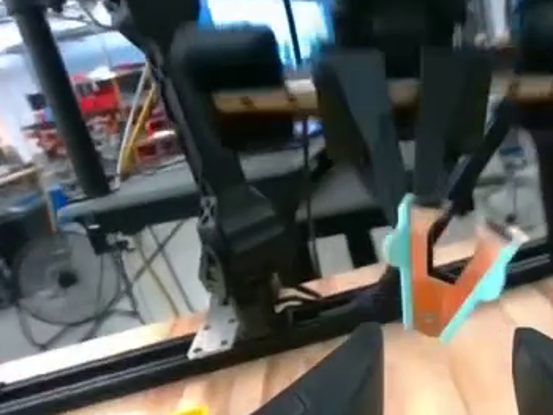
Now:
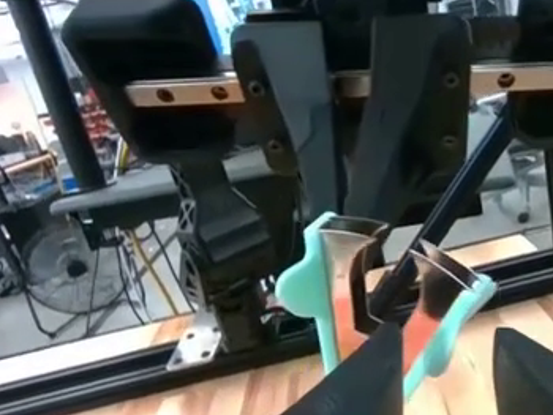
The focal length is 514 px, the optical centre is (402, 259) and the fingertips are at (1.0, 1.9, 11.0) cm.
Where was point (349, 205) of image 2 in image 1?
[418, 189]
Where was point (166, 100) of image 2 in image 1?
[248, 107]
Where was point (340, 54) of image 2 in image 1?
[392, 71]
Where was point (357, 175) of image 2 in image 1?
[419, 167]
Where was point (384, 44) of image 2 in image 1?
[429, 67]
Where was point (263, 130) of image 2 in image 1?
[325, 131]
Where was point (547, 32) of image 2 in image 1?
[541, 53]
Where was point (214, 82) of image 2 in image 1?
[287, 92]
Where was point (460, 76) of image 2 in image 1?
[483, 91]
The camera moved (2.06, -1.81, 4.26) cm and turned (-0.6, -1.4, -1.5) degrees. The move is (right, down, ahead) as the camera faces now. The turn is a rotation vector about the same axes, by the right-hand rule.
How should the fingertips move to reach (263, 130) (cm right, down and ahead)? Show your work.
In image 1: (325, 131)
Lens distortion: small
Corrected for the turn = (325, 131) rotated by (0.6, 1.4, 1.5) degrees = (341, 124)
Shift in x = 341 - 263 = 78 px
Pixels from centre = 341 - 402 = -61 px
Depth = (focal length * move right - pixels from centre * move ahead) / shift = (514 * 2.06 - (-61) * 4.26) / 78 = (1058.84 - (-259.86)) / 78 = 1318.7 / 78 = 16.9 cm
Right of the camera = (x - centre x) * depth / focal length = (263 - 402) * 16.9 / 514 = -4.6 cm
Down from the camera = (y - centre y) * depth / focal length = (130 - 259) * 16.9 / 514 = -4.2 cm
From the fingertips = (right, down, depth) - fingertips = (-4.6, -4.2, 16.9) - (1.0, 1.9, 11.0) = (-5.6, -6.1, 5.9) cm
Between the fingers? no
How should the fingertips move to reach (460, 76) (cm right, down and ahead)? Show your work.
In image 1: (483, 91)
Lens distortion: small
Corrected for the turn = (483, 91) rotated by (0.6, 1.4, 1.5) degrees = (501, 87)
Shift in x = 501 - 460 = 41 px
Pixels from centre = 501 - 402 = 99 px
Depth = (focal length * move right - pixels from centre * move ahead) / shift = (514 * 2.06 - 99 * 4.26) / 41 = (1058.84 - 421.74) / 41 = 637.1 / 41 = 15.5 cm
Right of the camera = (x - centre x) * depth / focal length = (460 - 402) * 15.5 / 514 = 1.7 cm
Down from the camera = (y - centre y) * depth / focal length = (76 - 259) * 15.5 / 514 = -5.5 cm
From the fingertips = (right, down, depth) - fingertips = (1.7, -5.5, 15.5) - (1.0, 1.9, 11.0) = (0.7, -7.4, 4.5) cm
Between the fingers? no
